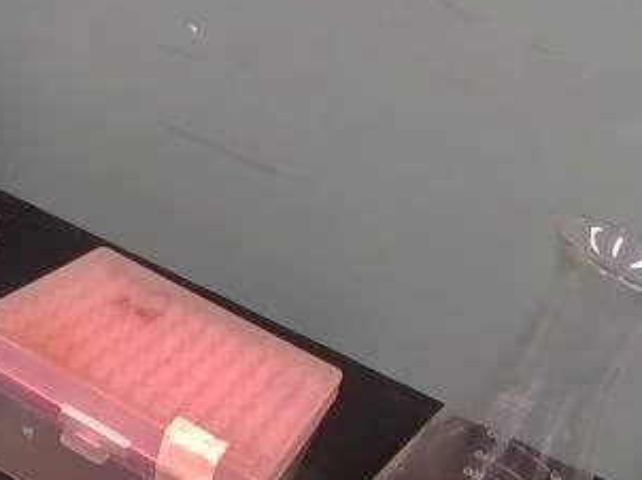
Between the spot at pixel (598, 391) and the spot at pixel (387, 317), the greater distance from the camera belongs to the spot at pixel (387, 317).
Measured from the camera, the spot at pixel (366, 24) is 63.9 cm away.
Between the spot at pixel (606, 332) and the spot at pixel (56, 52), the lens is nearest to the spot at pixel (606, 332).
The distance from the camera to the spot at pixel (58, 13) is 71.7 cm.
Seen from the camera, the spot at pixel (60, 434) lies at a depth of 27.4 cm.
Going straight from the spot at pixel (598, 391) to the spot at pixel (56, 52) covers 60.3 cm.
